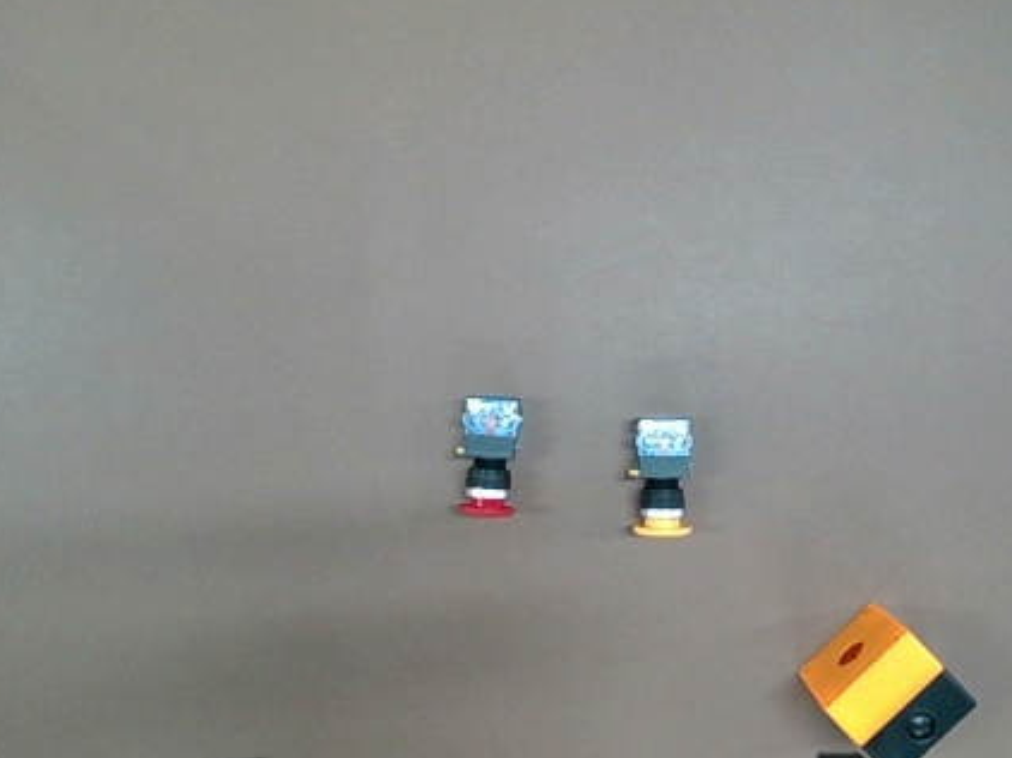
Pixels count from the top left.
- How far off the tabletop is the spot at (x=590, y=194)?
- It's 0 mm up.
